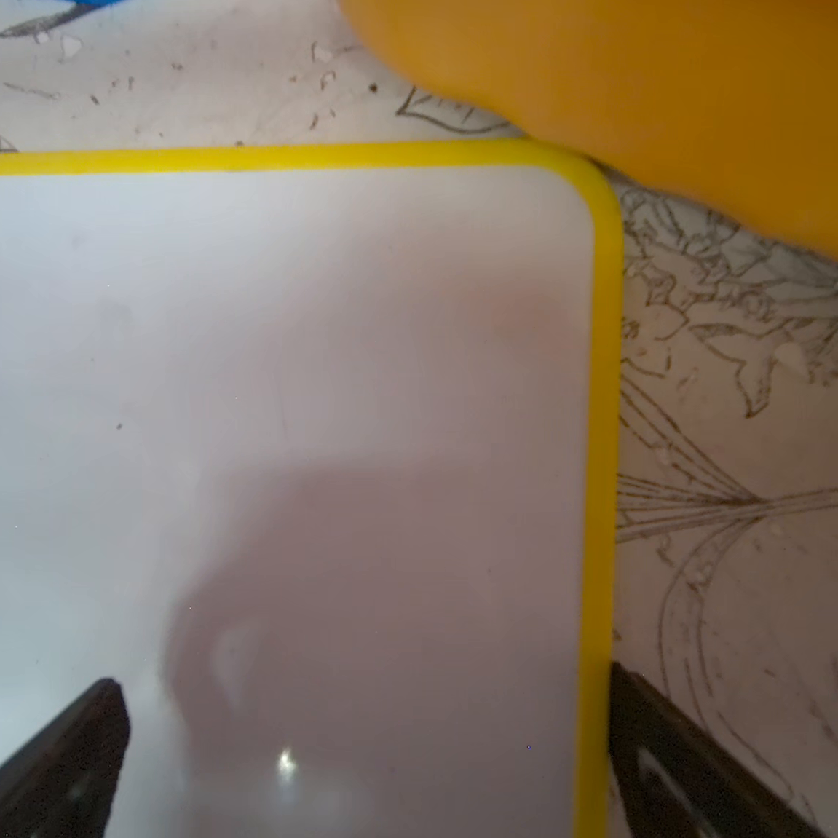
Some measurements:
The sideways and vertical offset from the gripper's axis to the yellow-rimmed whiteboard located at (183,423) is 4.4 centimeters left and 3.6 centimeters up.
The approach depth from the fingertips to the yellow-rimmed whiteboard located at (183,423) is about 4.3 centimeters.
